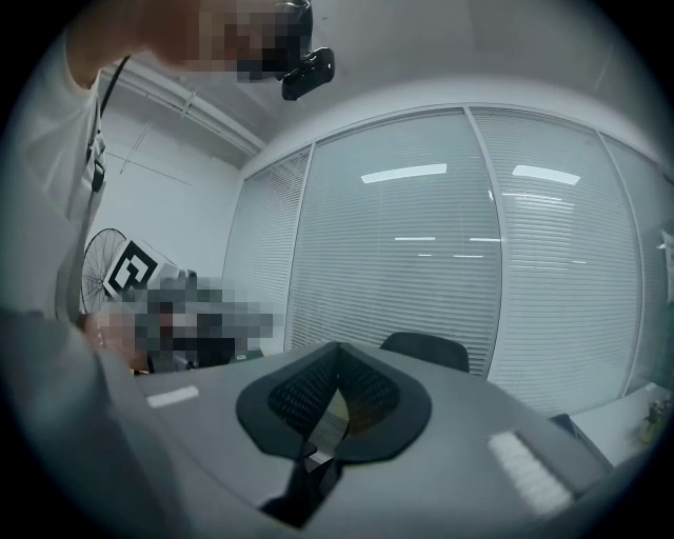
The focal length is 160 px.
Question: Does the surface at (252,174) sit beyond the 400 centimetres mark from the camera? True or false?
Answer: False.

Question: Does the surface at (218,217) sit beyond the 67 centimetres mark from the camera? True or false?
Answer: True.

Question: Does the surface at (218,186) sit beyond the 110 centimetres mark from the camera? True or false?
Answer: True.

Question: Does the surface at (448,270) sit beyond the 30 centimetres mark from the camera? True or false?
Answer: True.

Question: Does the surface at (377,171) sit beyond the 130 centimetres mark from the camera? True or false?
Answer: False.

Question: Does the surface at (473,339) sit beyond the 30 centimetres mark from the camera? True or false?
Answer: True.

